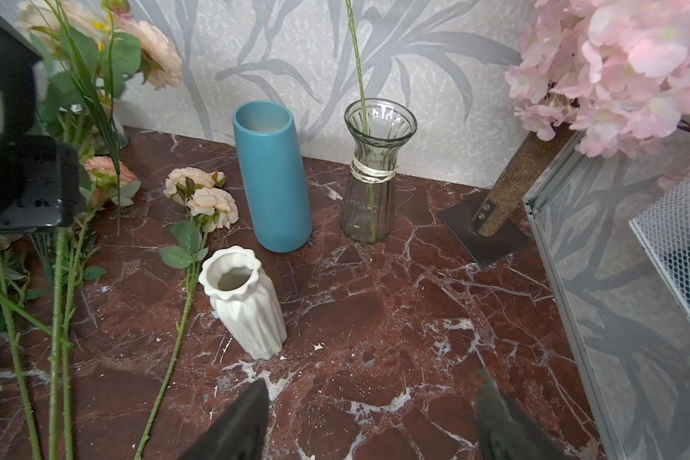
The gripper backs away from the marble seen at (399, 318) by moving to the left.
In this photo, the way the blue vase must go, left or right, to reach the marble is right.
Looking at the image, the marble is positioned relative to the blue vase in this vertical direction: down.
